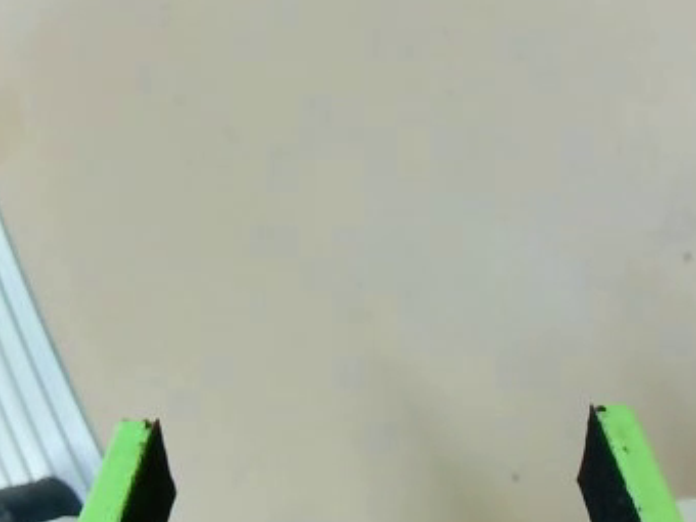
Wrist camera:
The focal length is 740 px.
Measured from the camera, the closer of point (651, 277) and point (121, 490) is point (121, 490).
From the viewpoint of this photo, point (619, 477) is 11.3 cm away.
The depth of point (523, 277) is 27.6 cm.
